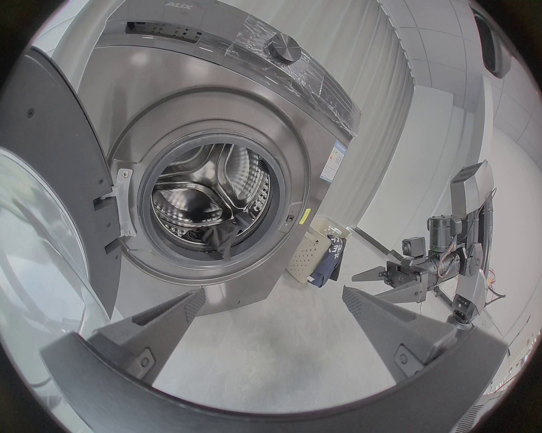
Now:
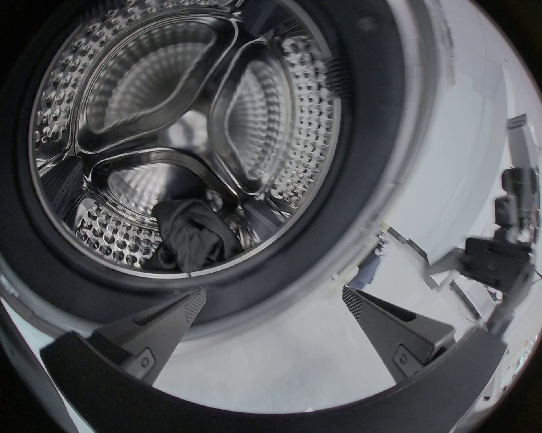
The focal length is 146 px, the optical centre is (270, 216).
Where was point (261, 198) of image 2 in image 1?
[246, 211]
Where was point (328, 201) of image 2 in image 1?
[267, 211]
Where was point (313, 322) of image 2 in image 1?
[284, 303]
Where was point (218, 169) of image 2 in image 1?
[220, 193]
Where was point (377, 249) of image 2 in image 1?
[330, 248]
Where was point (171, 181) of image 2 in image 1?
[191, 198]
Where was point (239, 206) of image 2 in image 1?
[232, 216]
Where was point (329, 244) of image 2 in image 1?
[266, 229]
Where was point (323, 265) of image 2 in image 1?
[263, 238]
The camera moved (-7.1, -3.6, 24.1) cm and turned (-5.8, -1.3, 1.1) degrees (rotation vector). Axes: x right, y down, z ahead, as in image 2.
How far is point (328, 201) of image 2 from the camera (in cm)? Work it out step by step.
Same point in image 1: (267, 211)
Lens distortion: small
With the camera's turn undone = (267, 211) rotated by (5.8, 1.3, -1.1) degrees = (270, 196)
Shift in x = 270 - 328 = -58 px
Pixels from centre = 270 - 270 = 0 px
Depth = (focal length * move right - pixels from centre * move ahead) / shift = (146 * (-7.1) - 0 * 24.1) / (-58) = (-1036.6 - 0) / (-58) = -1036.6 / (-58) = 17.9 cm
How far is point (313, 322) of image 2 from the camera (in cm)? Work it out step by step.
Same point in image 1: (284, 303)
Lens distortion: too large to triangulate
Depth: about 47.4 cm
